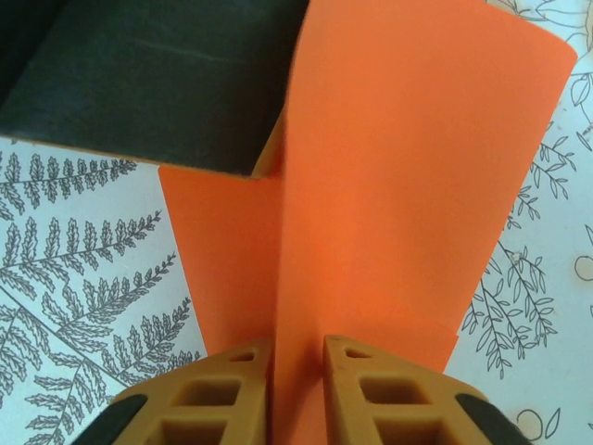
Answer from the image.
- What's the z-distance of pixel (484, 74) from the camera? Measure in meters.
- I'd estimate 0.114 m.
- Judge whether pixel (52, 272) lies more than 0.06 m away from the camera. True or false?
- true
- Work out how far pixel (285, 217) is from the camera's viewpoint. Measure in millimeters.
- 93 mm from the camera.
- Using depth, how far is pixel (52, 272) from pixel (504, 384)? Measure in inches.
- ~5.2 in
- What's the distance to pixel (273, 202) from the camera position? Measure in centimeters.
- It's roughly 10.0 cm from the lens.
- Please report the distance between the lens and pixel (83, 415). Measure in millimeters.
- It's roughly 93 mm from the lens.
